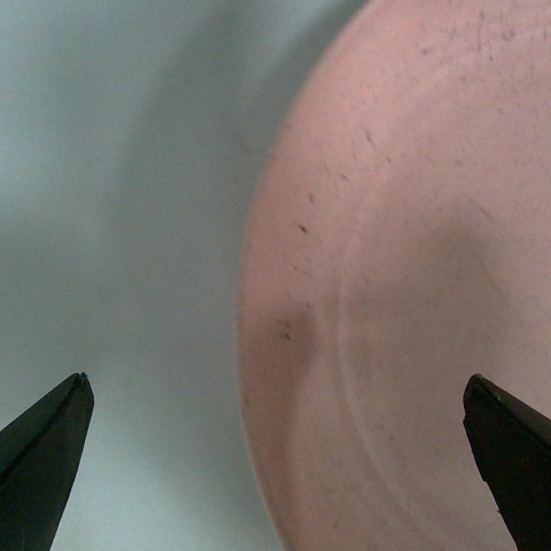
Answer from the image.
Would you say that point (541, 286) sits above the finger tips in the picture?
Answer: Yes.
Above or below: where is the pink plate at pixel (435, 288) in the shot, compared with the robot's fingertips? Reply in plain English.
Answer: In the shot, the pink plate at pixel (435, 288) is above the robot's fingertips.
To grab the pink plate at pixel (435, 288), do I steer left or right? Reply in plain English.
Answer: I'd say right.
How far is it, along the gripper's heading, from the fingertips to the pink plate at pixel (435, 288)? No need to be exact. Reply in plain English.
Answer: Roughly 4 cm.
